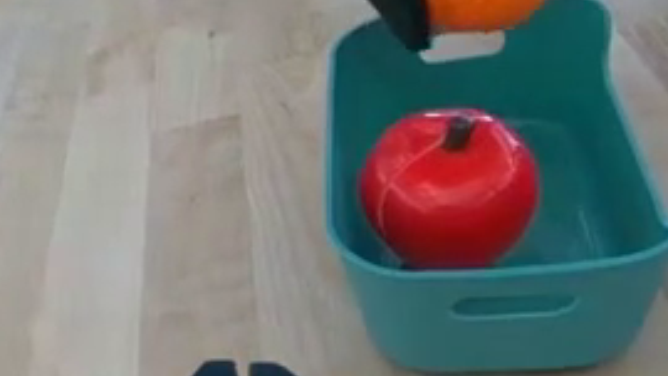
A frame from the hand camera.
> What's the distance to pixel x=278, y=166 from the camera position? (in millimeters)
~372 mm
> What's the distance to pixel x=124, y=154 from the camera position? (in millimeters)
~396 mm
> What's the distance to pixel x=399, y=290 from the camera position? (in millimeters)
~242 mm
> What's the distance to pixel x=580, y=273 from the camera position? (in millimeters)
~229 mm
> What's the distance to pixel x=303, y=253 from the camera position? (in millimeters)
~326 mm
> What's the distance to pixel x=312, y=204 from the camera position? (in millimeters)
~349 mm
